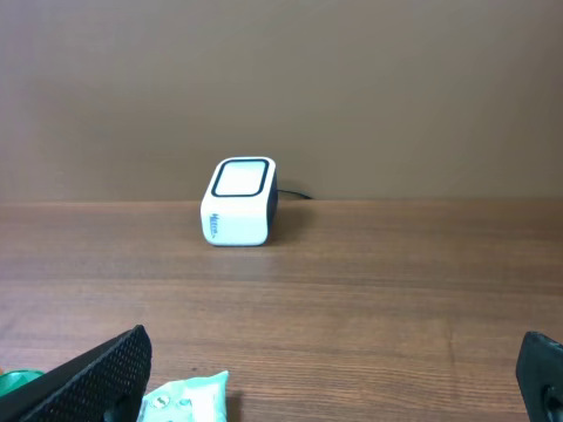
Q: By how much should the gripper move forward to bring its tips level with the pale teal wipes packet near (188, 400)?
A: It's 11.6 cm.
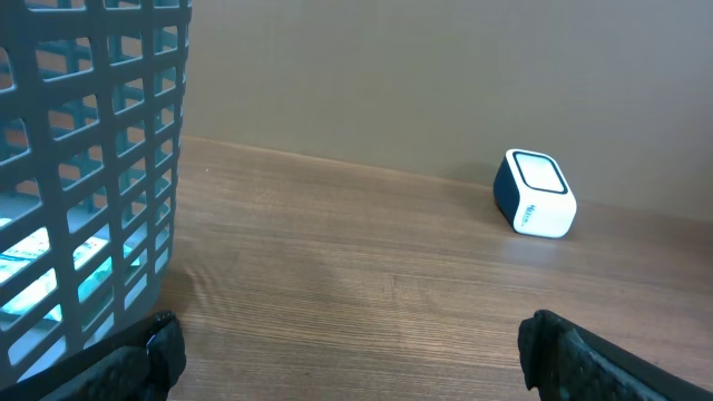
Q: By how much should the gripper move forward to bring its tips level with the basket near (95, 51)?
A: It's 8.7 cm.
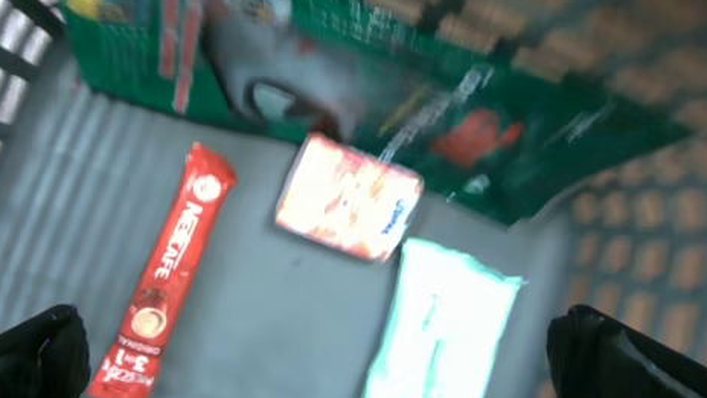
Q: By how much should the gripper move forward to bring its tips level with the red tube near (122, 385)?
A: It's 12.0 cm.
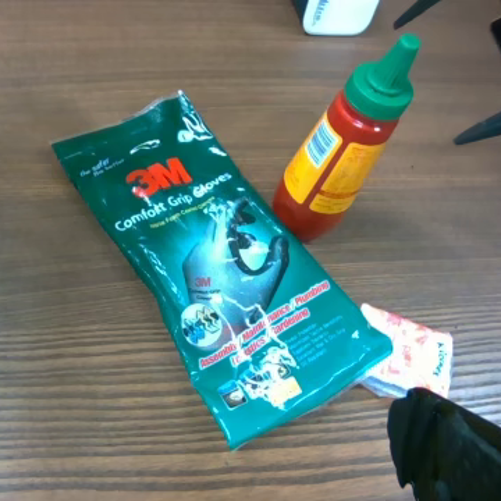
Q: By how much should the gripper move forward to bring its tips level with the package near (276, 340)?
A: It's 18.9 cm.
